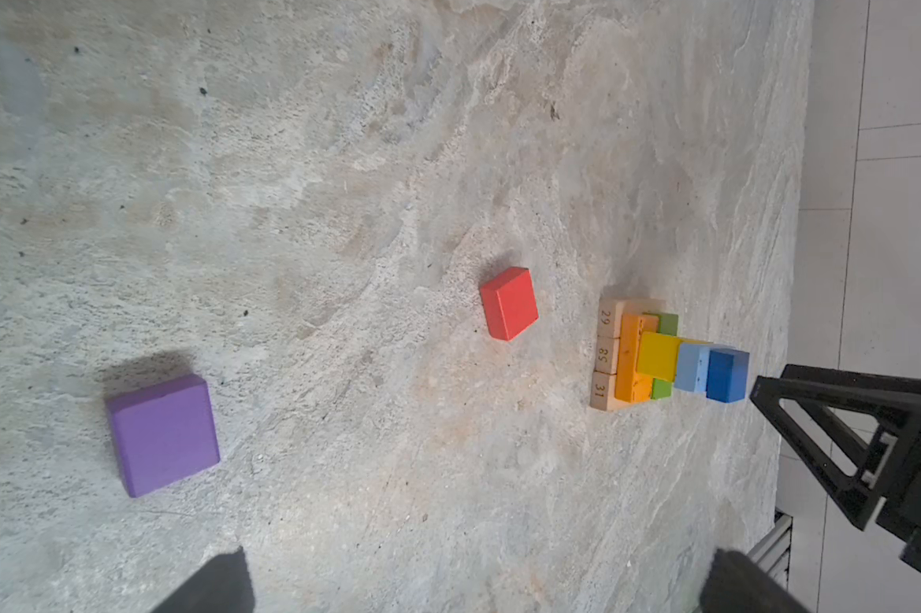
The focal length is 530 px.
<question>Which side edge of the image, right or left, would the blue cube located at x=728, y=362 reach first if pushed sideways along the shortest route out? Answer in JSON.</question>
<answer>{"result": "right"}</answer>
<question>Which side of the photo, bottom or top, should a crop start from so that the red cube located at x=507, y=293 disappears before the purple cube located at x=161, y=418? Answer in JSON.</question>
<answer>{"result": "top"}</answer>
<question>If the gripper must avoid moving toward the purple cube located at x=161, y=418, should it shift right or left in the camera image? Answer in JSON.</question>
<answer>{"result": "right"}</answer>
<question>Gripper's trailing side when heading for the purple cube located at x=161, y=418, camera view: left or right? Answer in JSON.</question>
<answer>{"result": "right"}</answer>
<question>Pushing it away from the image centre, which direction does the blue cube located at x=728, y=362 go: left or right? Answer in JSON.</question>
<answer>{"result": "right"}</answer>
<question>If you read the image row by row starting at the bottom edge, which of the red cube located at x=507, y=293 or the purple cube located at x=161, y=418 comes up first? Answer in JSON.</question>
<answer>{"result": "the purple cube"}</answer>
